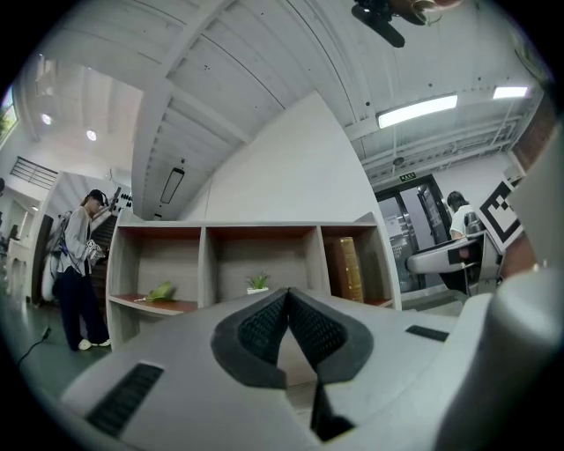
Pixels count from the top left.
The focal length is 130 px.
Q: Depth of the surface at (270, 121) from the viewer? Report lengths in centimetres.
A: That's 136.6 centimetres.
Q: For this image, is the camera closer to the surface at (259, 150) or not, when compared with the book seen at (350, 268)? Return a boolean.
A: False
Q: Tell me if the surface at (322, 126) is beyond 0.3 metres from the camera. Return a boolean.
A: True
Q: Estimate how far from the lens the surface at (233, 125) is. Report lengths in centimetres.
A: Roughly 123.4 centimetres from the viewpoint.
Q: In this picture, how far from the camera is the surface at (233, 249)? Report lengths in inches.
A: About 16.5 inches.
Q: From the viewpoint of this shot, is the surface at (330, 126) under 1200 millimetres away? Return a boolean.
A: True
